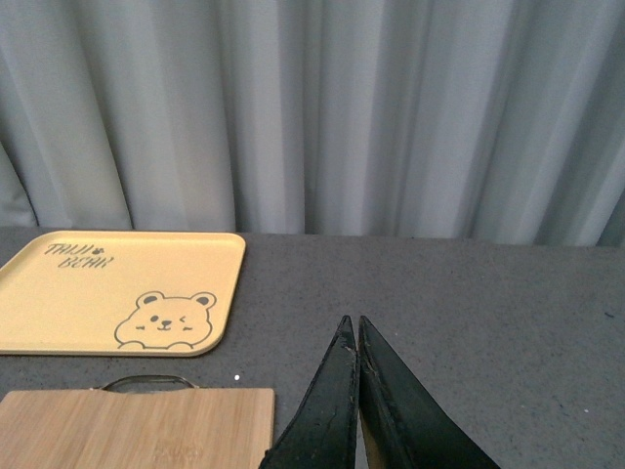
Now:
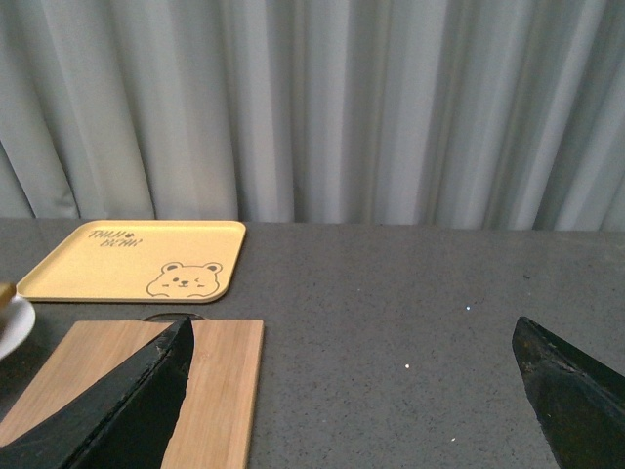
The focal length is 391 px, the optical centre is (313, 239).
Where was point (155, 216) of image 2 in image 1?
[132, 224]
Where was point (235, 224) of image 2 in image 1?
[232, 237]
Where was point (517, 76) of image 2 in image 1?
[602, 52]
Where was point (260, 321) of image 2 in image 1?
[269, 392]
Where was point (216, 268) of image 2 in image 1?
[208, 300]
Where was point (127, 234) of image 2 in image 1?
[95, 250]
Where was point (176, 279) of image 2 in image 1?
[155, 318]
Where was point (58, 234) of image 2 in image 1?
[7, 249]
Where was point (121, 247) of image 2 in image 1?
[85, 269]
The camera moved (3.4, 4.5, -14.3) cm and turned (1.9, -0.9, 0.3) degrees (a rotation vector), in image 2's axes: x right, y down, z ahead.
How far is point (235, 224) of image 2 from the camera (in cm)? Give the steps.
Match in image 1: (232, 237)
Lens distortion: small
Without the rotation = (232, 237) rotated by (-1.9, 0.9, -0.3) degrees = (238, 250)
Shift in y = 250 − 224 = 26 px
Pixels from centre = 250 − 239 = 11 px
Depth = (focal length × move down − pixels from centre × move ahead) ÷ shift = (391 × 4.5 − 11 × (-14.3)) ÷ 26 = (1759.5 − (-157.3)) ÷ 26 = 1916.8 ÷ 26 = 73.7 cm
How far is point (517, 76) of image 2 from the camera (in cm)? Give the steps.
Match in image 1: (602, 52)
Lens distortion: small
Without the rotation = (602, 52) rotated by (-1.9, 0.9, -0.3) degrees = (606, 64)
Shift in x = 606 − 517 = 89 px
Pixels from centre = 606 − 313 = 293 px
Depth = (focal length × move right − pixels from centre × move ahead) ÷ shift = (391 × 3.4 − 293 × (-14.3)) ÷ 89 = (1329.4 − (-4189.9)) ÷ 89 = 5519.3 ÷ 89 = 62.0 cm
